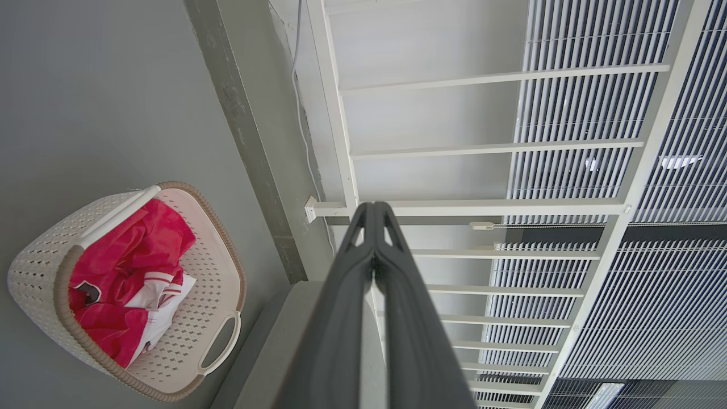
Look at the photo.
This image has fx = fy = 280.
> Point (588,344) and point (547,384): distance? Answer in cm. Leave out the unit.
30.1
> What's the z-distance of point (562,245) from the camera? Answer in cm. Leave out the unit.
99.5
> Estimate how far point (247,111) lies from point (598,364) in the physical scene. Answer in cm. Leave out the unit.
188.7
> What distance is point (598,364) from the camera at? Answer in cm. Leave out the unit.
130.6
